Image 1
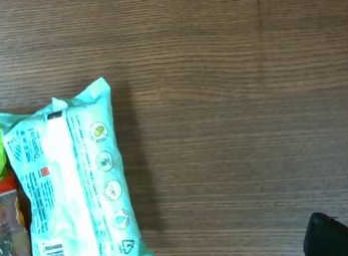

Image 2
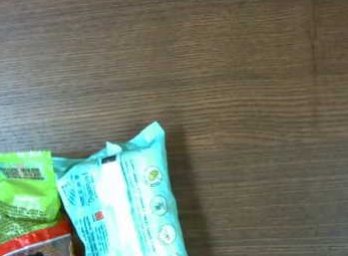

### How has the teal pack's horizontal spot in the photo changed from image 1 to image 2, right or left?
right

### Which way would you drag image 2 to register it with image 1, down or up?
up

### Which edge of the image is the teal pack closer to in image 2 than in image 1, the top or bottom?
bottom

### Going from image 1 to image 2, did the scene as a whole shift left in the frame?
no

